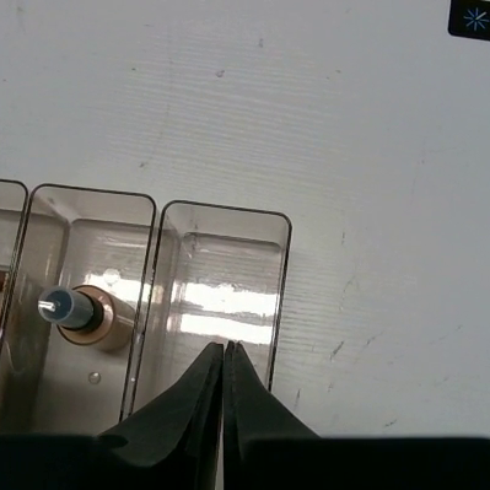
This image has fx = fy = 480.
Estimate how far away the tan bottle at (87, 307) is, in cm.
28.5
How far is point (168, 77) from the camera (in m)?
0.366
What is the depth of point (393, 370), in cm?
32.8
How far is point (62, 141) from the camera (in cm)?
35.9
